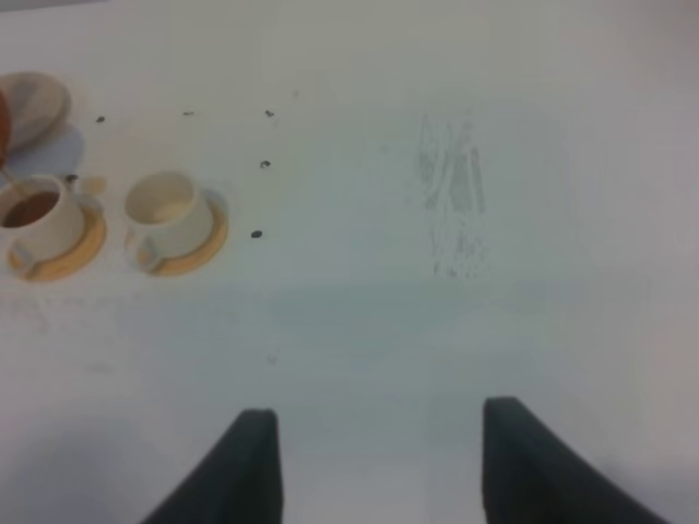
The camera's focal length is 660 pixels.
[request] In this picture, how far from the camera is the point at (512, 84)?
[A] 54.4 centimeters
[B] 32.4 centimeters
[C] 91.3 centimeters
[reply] [A] 54.4 centimeters
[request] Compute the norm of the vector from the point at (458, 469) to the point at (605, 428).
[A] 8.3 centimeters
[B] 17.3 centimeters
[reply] [A] 8.3 centimeters
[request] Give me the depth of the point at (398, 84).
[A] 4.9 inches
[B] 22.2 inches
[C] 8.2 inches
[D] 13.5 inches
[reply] [B] 22.2 inches
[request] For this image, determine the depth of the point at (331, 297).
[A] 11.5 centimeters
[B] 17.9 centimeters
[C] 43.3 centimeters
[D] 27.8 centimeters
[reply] [C] 43.3 centimeters
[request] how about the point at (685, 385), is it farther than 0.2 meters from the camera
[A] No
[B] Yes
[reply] [B] Yes
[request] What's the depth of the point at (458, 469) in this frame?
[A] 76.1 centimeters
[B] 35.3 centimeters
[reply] [B] 35.3 centimeters
